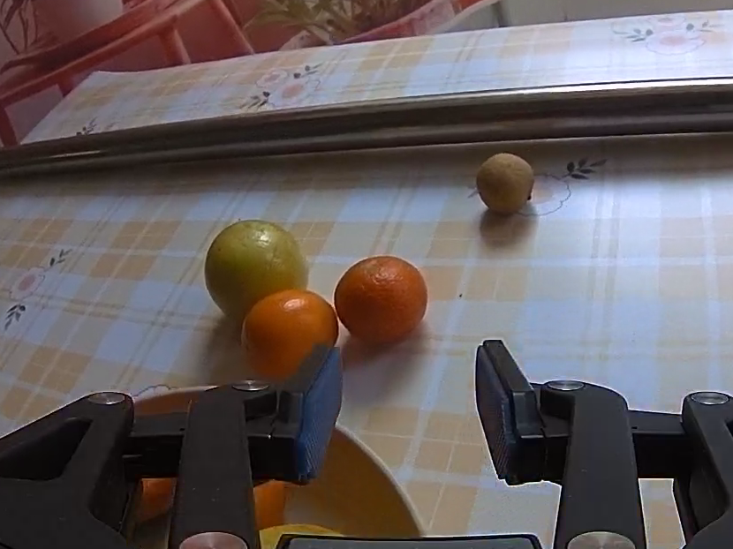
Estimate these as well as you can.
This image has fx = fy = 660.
Which half of the frame is the better place to drop a tool that must not touch the small brown fruit at x=504, y=183, right or left? Return JSON.
Answer:
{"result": "left"}
If this photo were mirrored by mistake, on which side of the small brown fruit at x=504, y=183 would the green-yellow citrus appear, left or right? Return JSON.
Answer:
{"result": "right"}
If the items were listed from top to bottom as they appear in the image, would the small brown fruit at x=504, y=183 come after the green-yellow citrus? Return JSON.
Answer:
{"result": "no"}
Which side of the frame, left or right, holds the green-yellow citrus? Return JSON.
Answer:
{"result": "left"}
